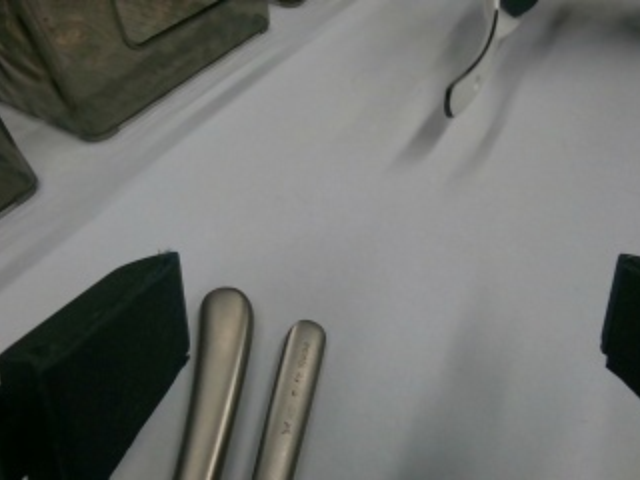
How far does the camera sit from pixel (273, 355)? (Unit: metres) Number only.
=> 0.148
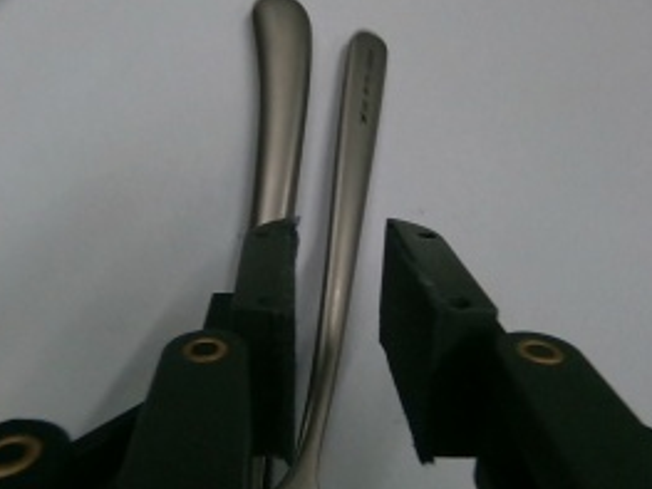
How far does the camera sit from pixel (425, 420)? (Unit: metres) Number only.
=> 0.079
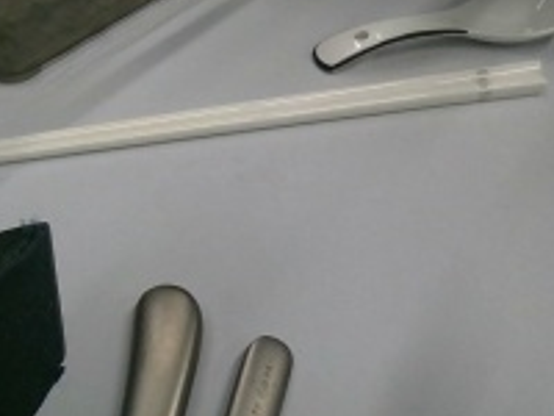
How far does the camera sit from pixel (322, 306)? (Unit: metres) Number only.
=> 0.175
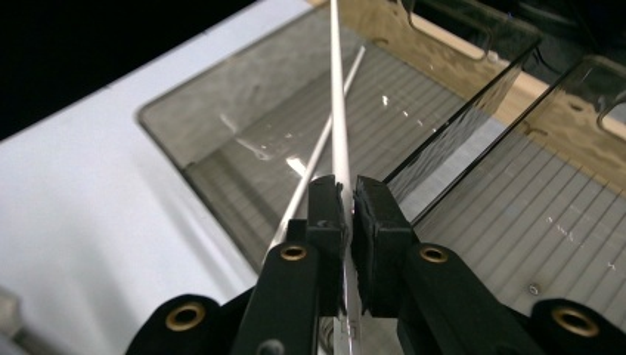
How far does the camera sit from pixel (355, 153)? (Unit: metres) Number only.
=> 0.281
